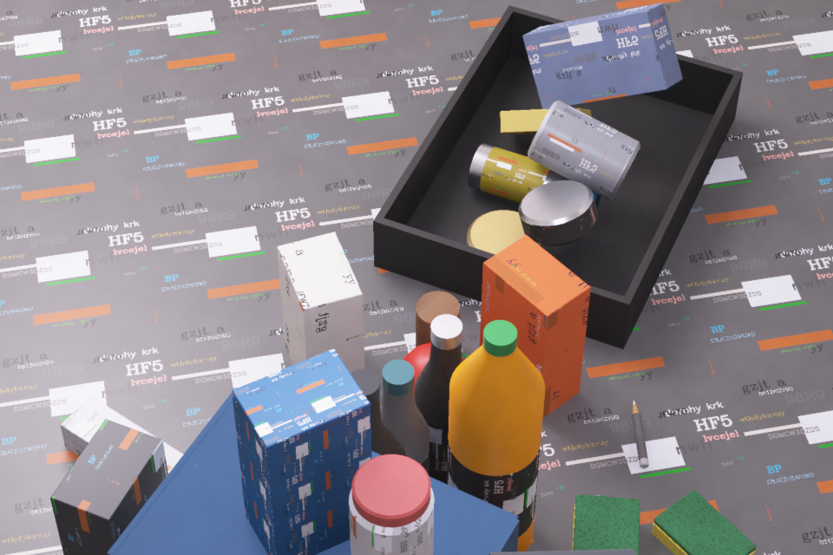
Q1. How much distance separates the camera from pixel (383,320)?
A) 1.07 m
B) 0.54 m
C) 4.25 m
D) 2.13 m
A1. D

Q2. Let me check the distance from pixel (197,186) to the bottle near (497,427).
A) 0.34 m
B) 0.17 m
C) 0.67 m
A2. C

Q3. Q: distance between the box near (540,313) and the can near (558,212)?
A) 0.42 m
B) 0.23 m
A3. B

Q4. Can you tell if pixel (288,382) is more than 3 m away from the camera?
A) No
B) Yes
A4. A

